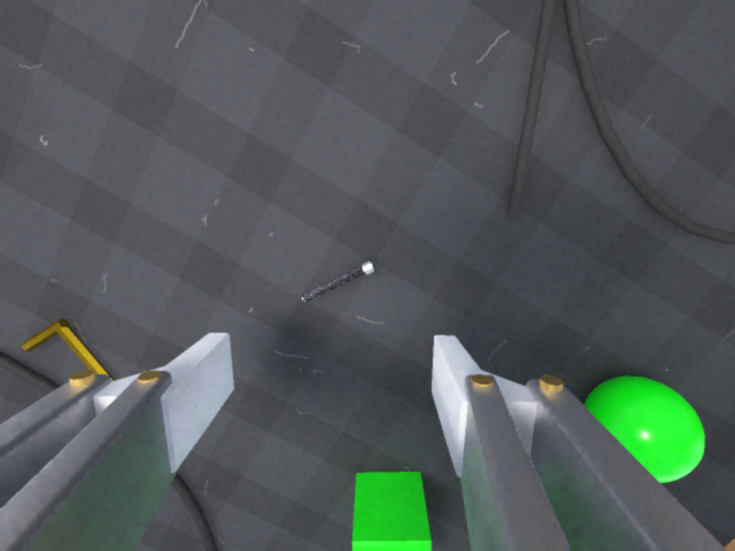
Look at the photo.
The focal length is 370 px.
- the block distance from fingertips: 3.5 inches.
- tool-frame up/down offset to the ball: 1.2 inches down.
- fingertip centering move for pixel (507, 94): 2.5 inches right / 3.4 inches up.
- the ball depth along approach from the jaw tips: 0.5 inches.
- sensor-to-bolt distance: 6.1 inches.
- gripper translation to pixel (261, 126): 1.2 inches left / 3.0 inches up / 1.8 inches forward.
